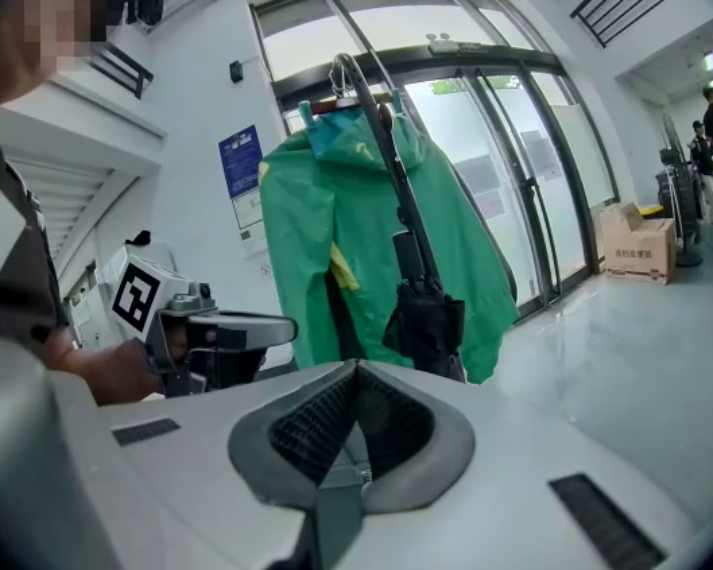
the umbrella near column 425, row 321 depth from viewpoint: 24.7 cm
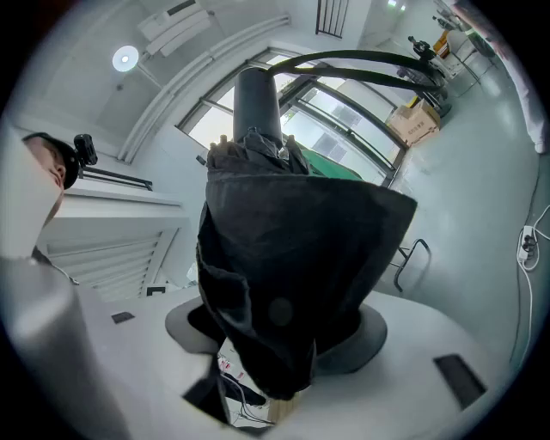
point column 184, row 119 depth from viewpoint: 239.6 cm
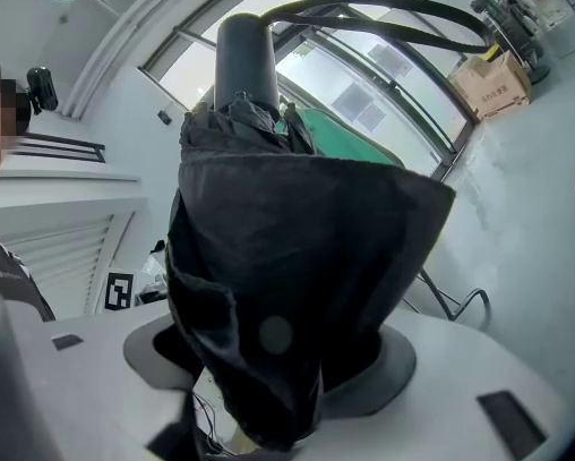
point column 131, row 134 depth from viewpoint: 148.5 cm
